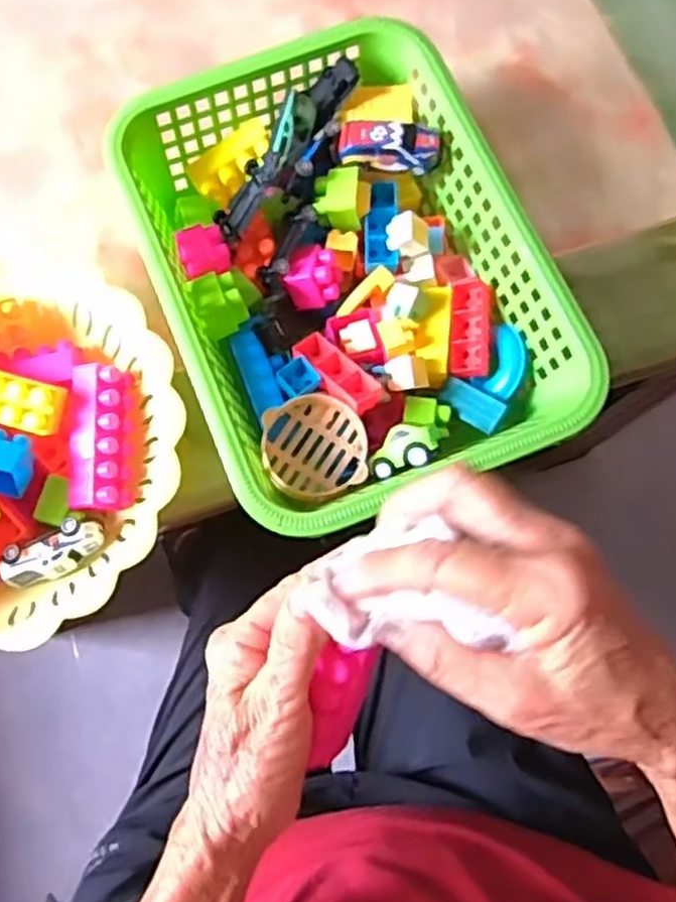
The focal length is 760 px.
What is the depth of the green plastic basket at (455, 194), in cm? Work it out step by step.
Edges: (319, 30), (488, 471)
True size ≈ 30.1 cm
Size in pixels = √((488 − 319)² + (471 − 30)²) = 472 px
Distance = focal length × true size / size in pixels = 760 × 30.1 / 472 = 48.5 cm
